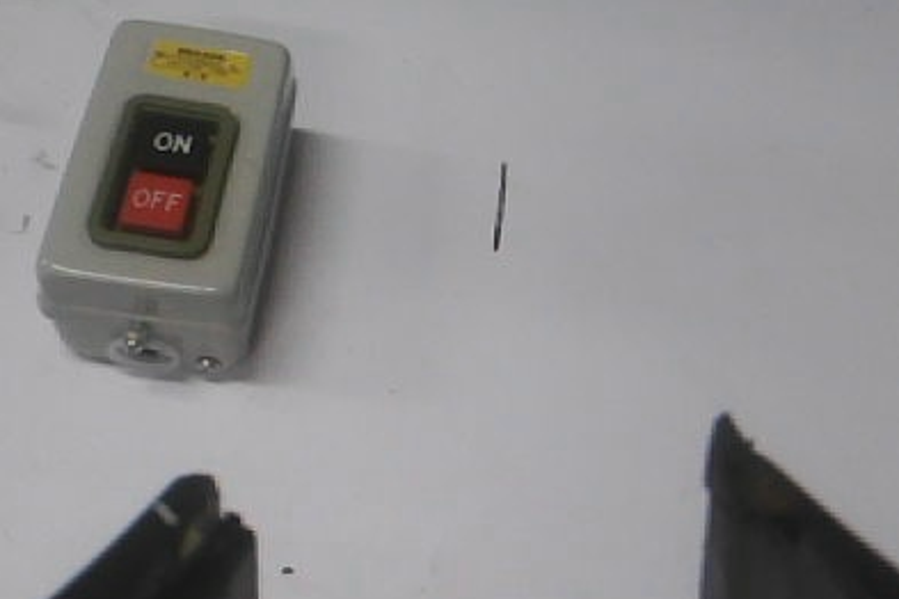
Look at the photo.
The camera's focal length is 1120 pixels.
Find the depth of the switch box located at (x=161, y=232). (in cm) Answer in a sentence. In this image, the depth of the switch box is roughly 30.8 cm.
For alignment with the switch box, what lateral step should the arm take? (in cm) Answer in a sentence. Measured sideways from the fingers, the position of the switch box is 8.4 cm left.
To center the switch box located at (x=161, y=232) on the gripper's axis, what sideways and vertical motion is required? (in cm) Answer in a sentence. The alignment correction needed for the switch box located at (x=161, y=232) in the end effector's frame is 8.4 cm left and 3.5 cm down.
